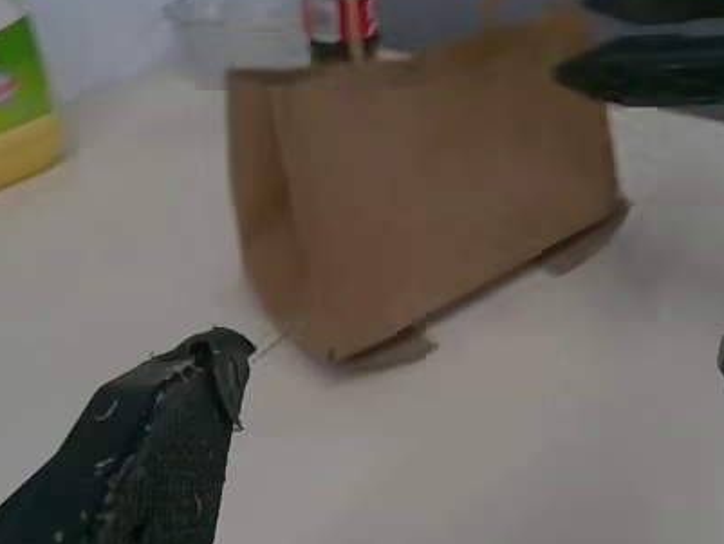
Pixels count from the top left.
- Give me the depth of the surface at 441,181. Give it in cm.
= 34.4
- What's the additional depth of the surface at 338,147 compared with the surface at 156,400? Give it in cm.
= 23.7
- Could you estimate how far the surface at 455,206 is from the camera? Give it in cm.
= 35.1
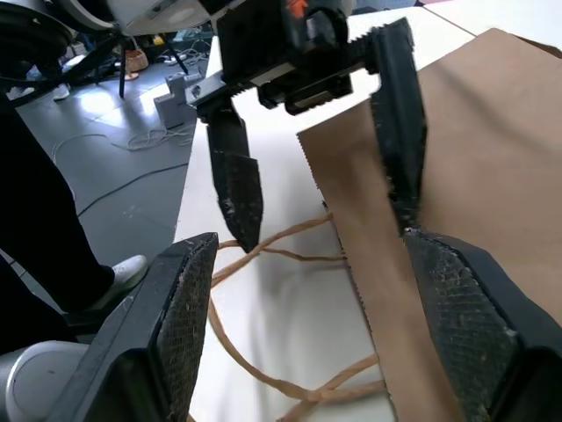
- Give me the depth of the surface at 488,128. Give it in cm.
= 15.4
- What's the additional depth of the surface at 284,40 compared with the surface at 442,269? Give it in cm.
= 6.1
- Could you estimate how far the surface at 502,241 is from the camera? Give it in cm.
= 12.4
